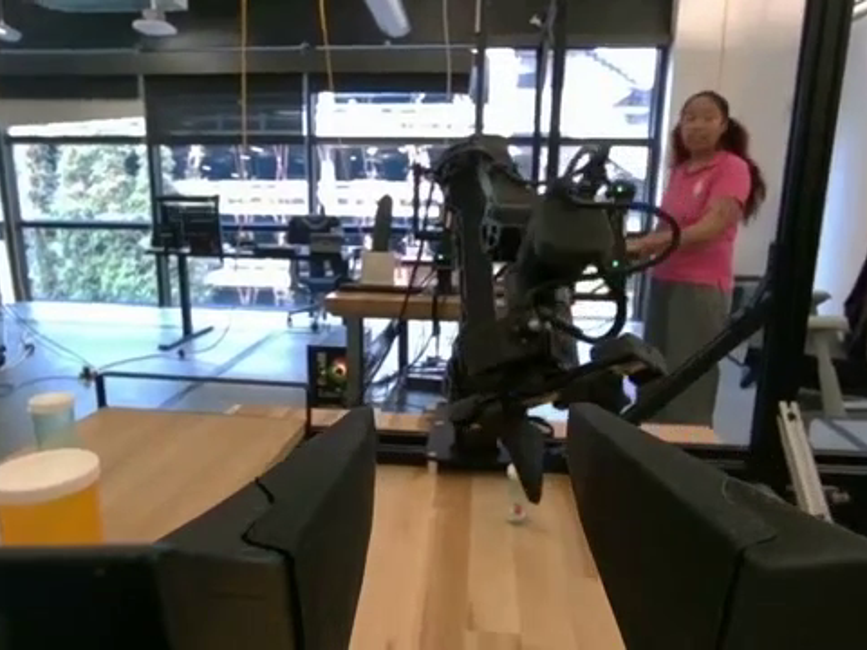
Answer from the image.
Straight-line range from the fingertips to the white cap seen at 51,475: 9.5in.
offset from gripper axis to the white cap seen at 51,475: 7.0in to the left, then 3.9in down.
